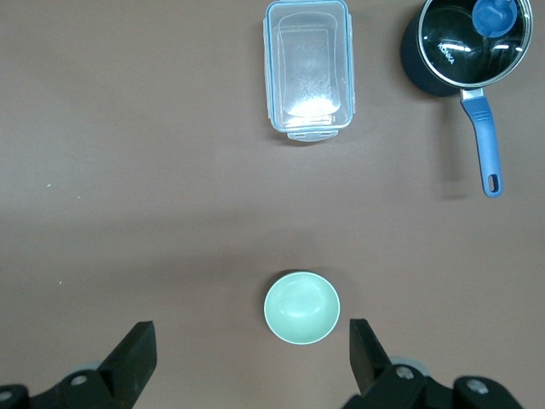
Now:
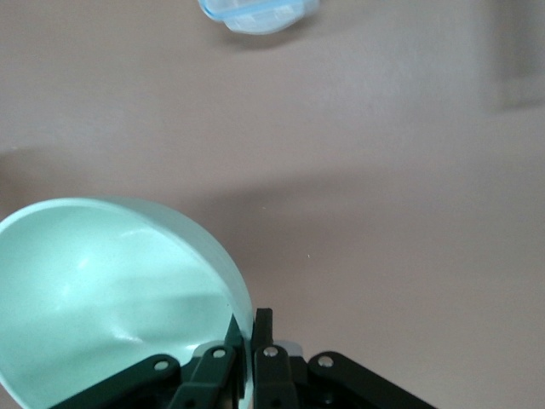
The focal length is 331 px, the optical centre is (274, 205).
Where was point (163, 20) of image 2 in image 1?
[228, 118]
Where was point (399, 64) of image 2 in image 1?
[384, 166]
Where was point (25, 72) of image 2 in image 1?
[106, 139]
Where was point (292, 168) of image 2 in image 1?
[311, 226]
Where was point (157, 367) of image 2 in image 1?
on the gripper
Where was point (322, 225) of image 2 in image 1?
[329, 267]
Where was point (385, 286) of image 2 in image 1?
[369, 311]
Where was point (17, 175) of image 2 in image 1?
[77, 219]
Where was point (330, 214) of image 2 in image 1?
[335, 259]
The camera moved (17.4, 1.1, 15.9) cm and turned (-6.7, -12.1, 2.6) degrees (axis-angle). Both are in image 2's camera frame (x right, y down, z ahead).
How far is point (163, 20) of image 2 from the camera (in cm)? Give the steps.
Same point in image 1: (228, 118)
Lens distortion: small
Corrected for the turn = (228, 118) rotated by (6.7, 12.1, -2.6) degrees = (293, 77)
Shift in x = 293 - 163 = 130 px
Pixels from centre = 293 - 274 = 19 px
Depth = (focal length · move right - pixels from centre · move ahead) / shift = (331 · 17.4 - 19 · 15.9) / 130 = (5759.4 - 302.1) / 130 = 5457.3 / 130 = 42.0 cm
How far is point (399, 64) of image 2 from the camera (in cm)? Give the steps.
Same point in image 1: (384, 166)
Lens distortion: small
Corrected for the turn = (384, 166) rotated by (6.7, 12.1, -2.6) degrees = (470, 112)
Shift in x = 470 - 399 = 71 px
Pixels from centre = 470 - 274 = 196 px
Depth = (focal length · move right - pixels from centre · move ahead) / shift = (331 · 17.4 - 196 · 15.9) / 71 = (5759.4 - 3116.4) / 71 = 2643 / 71 = 37.2 cm
